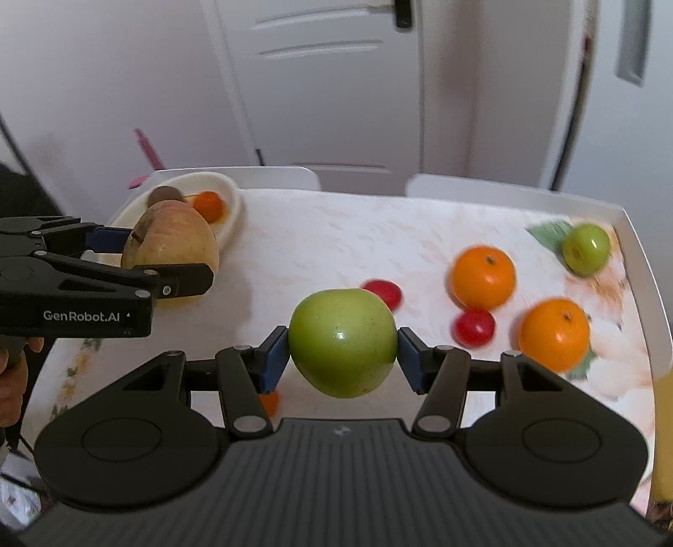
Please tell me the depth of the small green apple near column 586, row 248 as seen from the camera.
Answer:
About 229 mm.
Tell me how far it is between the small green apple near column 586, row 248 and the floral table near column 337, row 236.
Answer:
About 256 mm.
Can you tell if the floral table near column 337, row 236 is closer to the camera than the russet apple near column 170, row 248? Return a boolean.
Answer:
False
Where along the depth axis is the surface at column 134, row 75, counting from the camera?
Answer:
About 710 mm.
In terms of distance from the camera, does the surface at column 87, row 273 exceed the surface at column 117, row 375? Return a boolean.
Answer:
False
